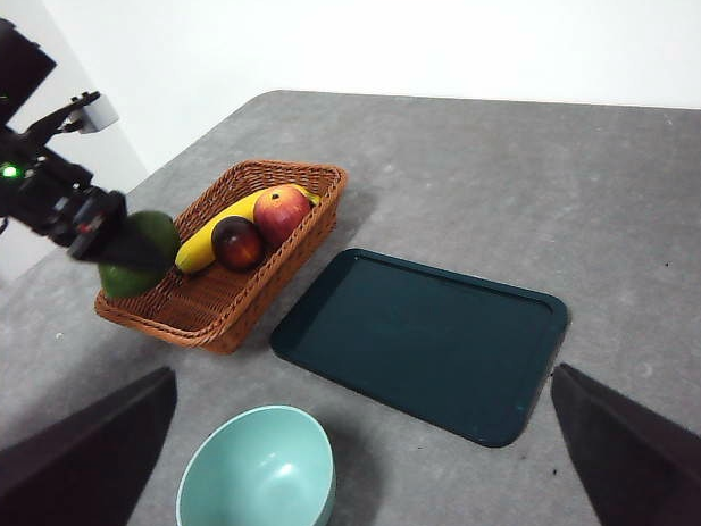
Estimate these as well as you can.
Along the camera's viewing axis, point (x=373, y=270) is 57.7 cm out.
The camera sees the grey speckled worktop seen at (x=468, y=170) at a depth of 67.4 cm.
The distance from the camera to the flat dark-green rectangular tray seen at (x=428, y=341) is 48.8 cm.
